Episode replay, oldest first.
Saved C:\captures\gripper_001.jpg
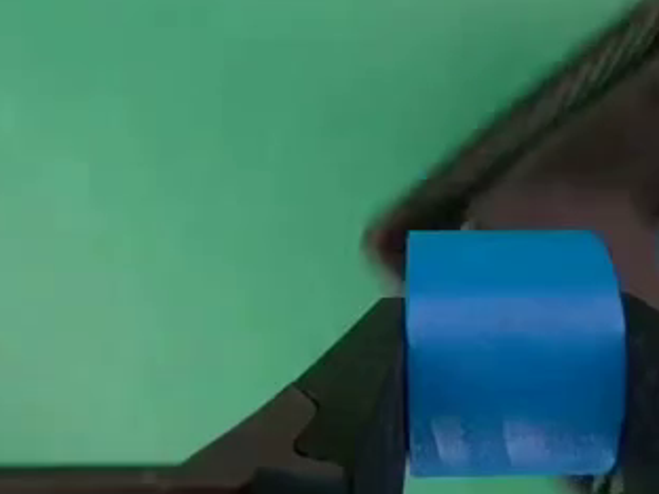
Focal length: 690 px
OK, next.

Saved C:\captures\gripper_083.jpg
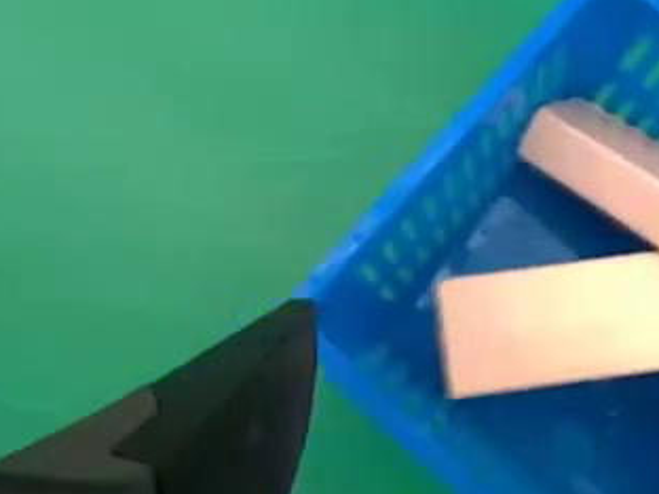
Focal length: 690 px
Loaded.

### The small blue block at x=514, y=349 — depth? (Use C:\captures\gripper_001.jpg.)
About 0.087 m

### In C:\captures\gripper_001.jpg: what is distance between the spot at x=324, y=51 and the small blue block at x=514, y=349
About 0.156 m

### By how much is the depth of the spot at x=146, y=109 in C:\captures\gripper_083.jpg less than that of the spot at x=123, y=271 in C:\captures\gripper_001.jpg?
0.061 m

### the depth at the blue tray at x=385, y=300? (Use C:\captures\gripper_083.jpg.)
About 0.168 m

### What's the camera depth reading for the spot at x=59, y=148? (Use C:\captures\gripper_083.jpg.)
About 0.213 m

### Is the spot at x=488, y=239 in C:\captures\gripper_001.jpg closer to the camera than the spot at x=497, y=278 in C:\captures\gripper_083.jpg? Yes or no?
Yes

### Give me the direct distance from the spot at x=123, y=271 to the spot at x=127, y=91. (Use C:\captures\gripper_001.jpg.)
About 0.068 m

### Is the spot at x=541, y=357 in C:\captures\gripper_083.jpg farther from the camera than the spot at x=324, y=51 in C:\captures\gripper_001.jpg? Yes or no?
No

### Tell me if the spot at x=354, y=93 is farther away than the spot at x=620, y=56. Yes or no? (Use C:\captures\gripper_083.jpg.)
Yes

